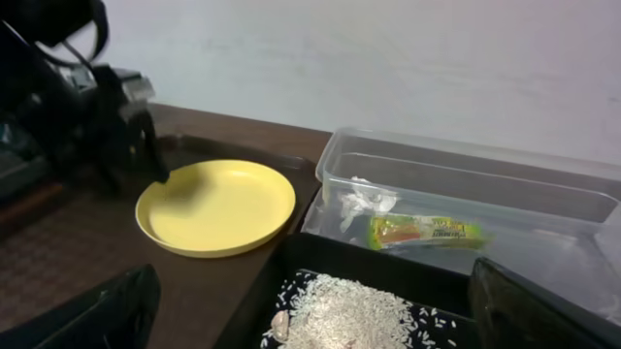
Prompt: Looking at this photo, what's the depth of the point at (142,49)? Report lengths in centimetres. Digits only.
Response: 67.7

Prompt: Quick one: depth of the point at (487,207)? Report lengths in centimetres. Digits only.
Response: 38.4

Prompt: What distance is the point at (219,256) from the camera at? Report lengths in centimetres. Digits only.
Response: 31.7

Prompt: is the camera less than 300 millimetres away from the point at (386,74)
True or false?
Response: False

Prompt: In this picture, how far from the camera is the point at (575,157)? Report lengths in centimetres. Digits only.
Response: 51.7

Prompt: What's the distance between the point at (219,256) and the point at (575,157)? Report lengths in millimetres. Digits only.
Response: 580

